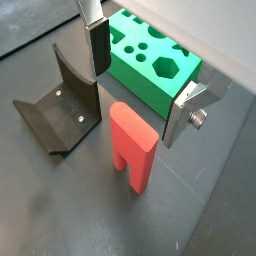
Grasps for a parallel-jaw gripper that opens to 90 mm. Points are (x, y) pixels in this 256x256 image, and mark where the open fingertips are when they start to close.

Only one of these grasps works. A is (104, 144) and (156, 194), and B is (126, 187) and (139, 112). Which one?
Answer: B

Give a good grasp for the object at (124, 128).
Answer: [[106, 119], [159, 170]]

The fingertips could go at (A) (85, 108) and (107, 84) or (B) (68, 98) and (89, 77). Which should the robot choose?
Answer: B

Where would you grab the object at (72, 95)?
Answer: [[60, 78], [69, 60]]

